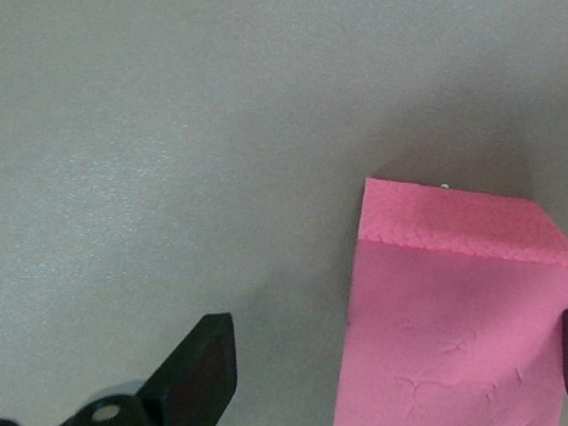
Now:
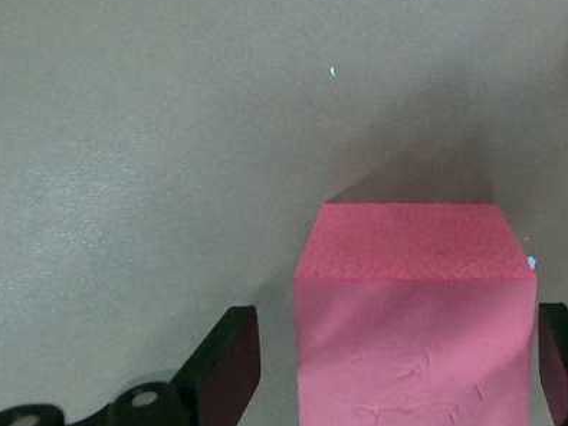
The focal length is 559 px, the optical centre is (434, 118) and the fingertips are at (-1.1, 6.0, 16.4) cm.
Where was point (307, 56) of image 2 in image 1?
[343, 49]
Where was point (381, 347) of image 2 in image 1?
[431, 319]
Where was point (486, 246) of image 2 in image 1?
[536, 236]
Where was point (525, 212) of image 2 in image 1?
[554, 206]
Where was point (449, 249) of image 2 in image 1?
[501, 234]
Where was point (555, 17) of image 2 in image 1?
out of view
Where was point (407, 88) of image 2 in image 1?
[440, 82]
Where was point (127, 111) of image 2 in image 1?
[169, 99]
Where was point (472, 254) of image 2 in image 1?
[525, 240]
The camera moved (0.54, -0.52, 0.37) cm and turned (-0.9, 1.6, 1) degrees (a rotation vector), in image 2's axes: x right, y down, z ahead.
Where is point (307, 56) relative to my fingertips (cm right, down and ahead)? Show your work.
In image 1: (343, 49)
Lens distortion: small
Corrected for the turn = (343, 49) rotated by (0.9, -1.6, -1) degrees = (325, 41)
Shift in x = 325 - 307 = 18 px
Pixels from centre = 325 - 434 = -109 px
Depth = (focal length · move right - pixels from centre · move ahead) / shift = (559 · 0.54 - (-109) · 0.37) / 18 = (301.86 - (-40.33)) / 18 = 342.19 / 18 = 19.0 cm
Right of the camera = (x - centre x) · depth / focal length = (307 - 434) · 19.0 / 559 = -4.3 cm
Down from the camera = (y - centre y) · depth / focal length = (56 - 118) · 19.0 / 559 = -2.1 cm
From the fingertips = (right, down, depth) - fingertips = (-4.3, -2.1, 19.0) - (-1.1, 6.0, 16.4) = (-3.2, -8.1, 2.6) cm
Between the fingers? no
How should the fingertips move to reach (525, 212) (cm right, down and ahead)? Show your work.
In image 1: (554, 206)
Lens distortion: small
Corrected for the turn = (554, 206) rotated by (0.9, -1.6, -1) degrees = (539, 195)
Shift in y = 195 - 212 = -17 px
Pixels from centre = 195 - 118 = 77 px
Depth = (focal length · move down - pixels from centre · move ahead) / shift = (559 · (-0.52) - 77 · 0.37) / (-17) = (-290.68 - 28.49) / (-17) = -319.17 / (-17) = 18.8 cm
Right of the camera = (x - centre x) · depth / focal length = (525 - 434) · 18.8 / 559 = 3.1 cm
Down from the camera = (y - centre y) · depth / focal length = (212 - 118) · 18.8 / 559 = 3.2 cm
From the fingertips = (right, down, depth) - fingertips = (3.1, 3.2, 18.8) - (-1.1, 6.0, 16.4) = (4.2, -2.8, 2.4) cm
Between the fingers? no
